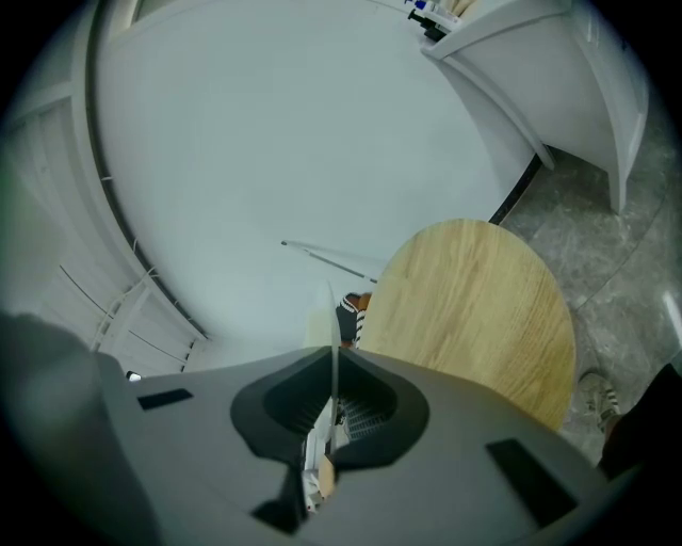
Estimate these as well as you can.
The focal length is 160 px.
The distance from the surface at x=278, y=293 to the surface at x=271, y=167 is 94.4 centimeters.
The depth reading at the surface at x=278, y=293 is 125.9 centimeters.
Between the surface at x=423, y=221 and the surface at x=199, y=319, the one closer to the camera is the surface at x=423, y=221.
